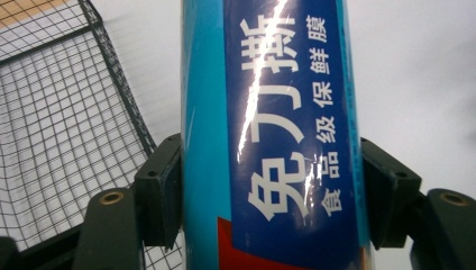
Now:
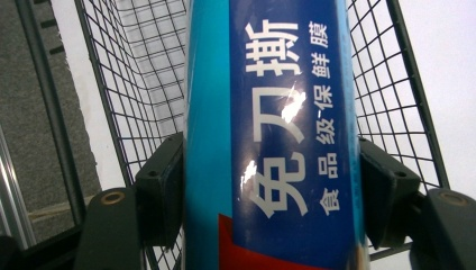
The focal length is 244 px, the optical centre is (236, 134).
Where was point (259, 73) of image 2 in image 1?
moved
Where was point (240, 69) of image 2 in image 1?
moved
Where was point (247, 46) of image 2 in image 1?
moved
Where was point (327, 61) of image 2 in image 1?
moved
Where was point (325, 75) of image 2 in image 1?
moved
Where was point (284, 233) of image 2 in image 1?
moved
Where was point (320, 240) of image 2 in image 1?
moved
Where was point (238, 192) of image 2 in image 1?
moved
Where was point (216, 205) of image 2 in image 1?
moved
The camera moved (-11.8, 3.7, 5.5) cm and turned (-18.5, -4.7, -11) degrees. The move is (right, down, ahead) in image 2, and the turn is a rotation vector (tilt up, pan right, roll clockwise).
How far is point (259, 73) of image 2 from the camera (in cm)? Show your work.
Same point in image 1: it moved, so can't triangulate
Depth by eye ~ 6.4 cm
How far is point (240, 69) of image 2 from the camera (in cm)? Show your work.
Same point in image 1: it moved, so can't triangulate
Depth by eye ~ 6.5 cm
